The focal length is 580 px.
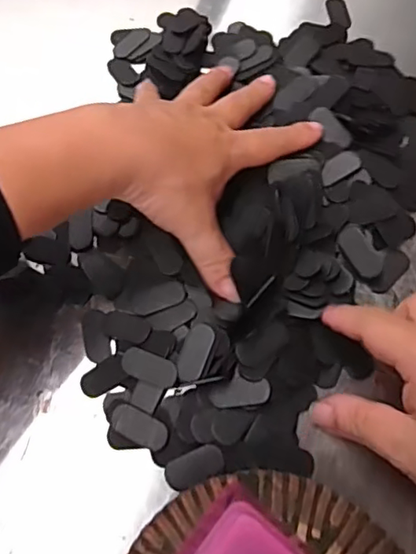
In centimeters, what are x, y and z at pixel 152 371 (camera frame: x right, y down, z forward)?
(-3.3, 5.4, 33.9)

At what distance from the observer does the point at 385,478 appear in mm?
333

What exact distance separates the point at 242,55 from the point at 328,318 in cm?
21.4

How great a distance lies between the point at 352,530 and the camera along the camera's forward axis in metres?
0.276

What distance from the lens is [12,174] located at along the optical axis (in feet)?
0.831

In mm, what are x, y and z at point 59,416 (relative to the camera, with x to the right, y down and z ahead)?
(-128, 120, 500)

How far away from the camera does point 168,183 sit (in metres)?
0.305

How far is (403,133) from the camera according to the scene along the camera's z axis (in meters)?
0.409

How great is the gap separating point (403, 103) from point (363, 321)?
0.193 m

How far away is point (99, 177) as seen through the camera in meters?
0.280

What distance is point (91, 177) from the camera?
10.92 inches

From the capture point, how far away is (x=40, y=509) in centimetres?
49.9

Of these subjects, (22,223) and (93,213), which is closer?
(22,223)

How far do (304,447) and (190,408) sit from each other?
2.60 inches

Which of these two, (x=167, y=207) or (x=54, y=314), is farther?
(x=54, y=314)

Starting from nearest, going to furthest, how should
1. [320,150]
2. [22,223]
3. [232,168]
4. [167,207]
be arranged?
[22,223], [167,207], [232,168], [320,150]

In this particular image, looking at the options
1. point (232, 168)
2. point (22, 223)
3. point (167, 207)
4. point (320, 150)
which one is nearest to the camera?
point (22, 223)

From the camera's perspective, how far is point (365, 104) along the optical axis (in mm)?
411

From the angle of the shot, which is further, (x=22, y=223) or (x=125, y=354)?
(x=125, y=354)

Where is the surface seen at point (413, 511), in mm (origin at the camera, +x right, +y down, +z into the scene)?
(106, 122, 327)

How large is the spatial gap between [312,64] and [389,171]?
9.9 cm

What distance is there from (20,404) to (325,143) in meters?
0.257

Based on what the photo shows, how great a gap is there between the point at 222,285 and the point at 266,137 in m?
0.096
